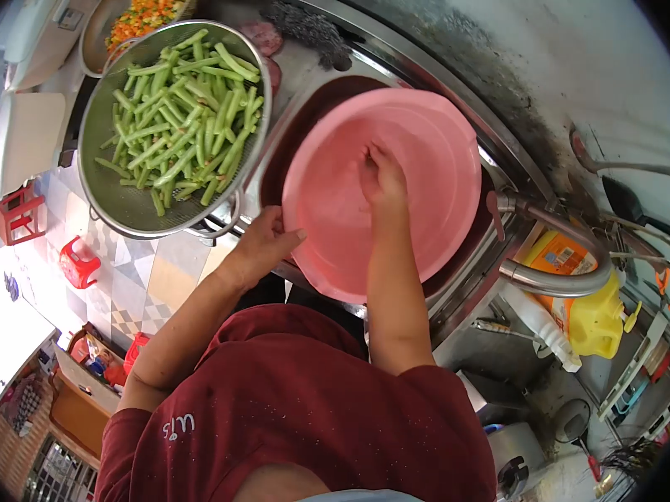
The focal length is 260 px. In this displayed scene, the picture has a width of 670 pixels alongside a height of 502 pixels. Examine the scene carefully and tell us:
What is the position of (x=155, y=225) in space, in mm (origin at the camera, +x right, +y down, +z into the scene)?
(-227, -31, 271)

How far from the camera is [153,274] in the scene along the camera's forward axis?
1209 mm

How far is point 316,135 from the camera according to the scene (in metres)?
0.315

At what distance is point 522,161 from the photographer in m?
0.338

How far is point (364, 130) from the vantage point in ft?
1.573

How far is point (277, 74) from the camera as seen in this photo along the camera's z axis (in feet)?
1.084

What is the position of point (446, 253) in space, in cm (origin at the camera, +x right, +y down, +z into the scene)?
(23.6, 0.5, 51.1)

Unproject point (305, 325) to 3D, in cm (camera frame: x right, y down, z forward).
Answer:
(-4.3, 11.3, 37.8)

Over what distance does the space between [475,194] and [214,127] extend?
0.465m

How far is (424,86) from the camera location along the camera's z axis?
345 millimetres

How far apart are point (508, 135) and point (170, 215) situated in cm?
52.2

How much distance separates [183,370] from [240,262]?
0.159 meters

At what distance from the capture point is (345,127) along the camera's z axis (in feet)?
1.555

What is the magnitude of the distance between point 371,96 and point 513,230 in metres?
0.415

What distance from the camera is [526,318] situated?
0.372m

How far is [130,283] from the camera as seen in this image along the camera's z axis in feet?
4.025
